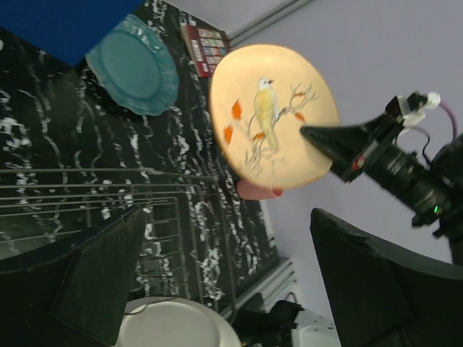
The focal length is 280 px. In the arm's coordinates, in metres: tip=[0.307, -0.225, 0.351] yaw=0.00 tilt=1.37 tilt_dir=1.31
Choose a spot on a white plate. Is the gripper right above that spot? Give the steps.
White plate: at (176, 322)
Going straight down, the gripper lands at: (15, 251)
Gap right in the image ≈ 0.188 m
Gap up in the image ≈ -0.085 m
Image right, in the arm's axes = (cos(yaw), sin(yaw)) = (cos(0.00), sin(0.00)) = (1.000, 0.000)
Image up, in the arm's axes = (-sin(yaw), cos(yaw)) = (0.000, 1.000)
Move = gap right × image right + gap up × image up = 0.188 × (1.000, 0.000) + (-0.085) × (0.000, 1.000) = (0.188, -0.085) m
Target = tip + move = (0.307, -0.225) + (0.188, -0.085) = (0.495, -0.310) m
Distance to move = √(0.188² + (-0.085)²) = 0.206 m
Lined up (within 0.02 m)? 0.206 ≥ 0.02, so no
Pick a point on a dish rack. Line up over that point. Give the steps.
Dish rack: at (51, 204)
Going straight down, the gripper lands at: (15, 251)
Gap right in the image ≈ 0.025 m
Gap up in the image ≈ 0.067 m
Image right, in the arm's axes = (cos(yaw), sin(yaw)) = (cos(0.00), sin(0.00)) = (1.000, 0.000)
Image up, in the arm's axes = (-sin(yaw), cos(yaw)) = (0.000, 1.000)
Move = gap right × image right + gap up × image up = 0.025 × (1.000, 0.000) + 0.067 × (0.000, 1.000) = (0.025, 0.067) m
Target = tip + move = (0.307, -0.225) + (0.025, 0.067) = (0.332, -0.158) m
Distance to move = √(0.025² + 0.067²) = 0.072 m
Already lined up (within 0.02 m)? 0.072 ≥ 0.02, so no
